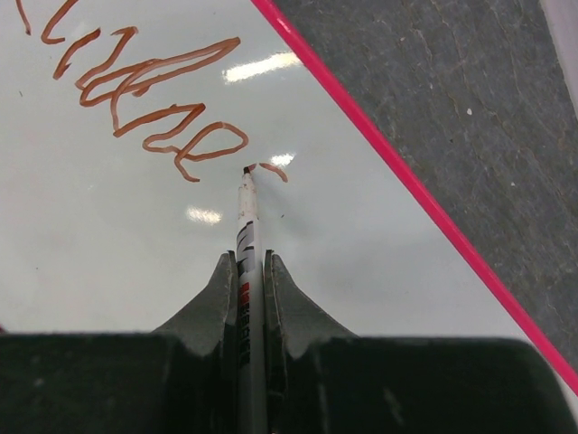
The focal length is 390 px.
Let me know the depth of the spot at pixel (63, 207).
21.7 cm.
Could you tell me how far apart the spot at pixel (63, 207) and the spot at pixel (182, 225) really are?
7.6 cm.
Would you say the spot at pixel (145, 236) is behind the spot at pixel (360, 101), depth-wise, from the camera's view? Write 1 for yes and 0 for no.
0
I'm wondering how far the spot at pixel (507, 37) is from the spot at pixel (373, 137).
41.4 cm.
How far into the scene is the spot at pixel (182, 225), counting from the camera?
20.5 cm.
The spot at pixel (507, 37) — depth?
47.4 cm.
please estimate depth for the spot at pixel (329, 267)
19.7 cm.
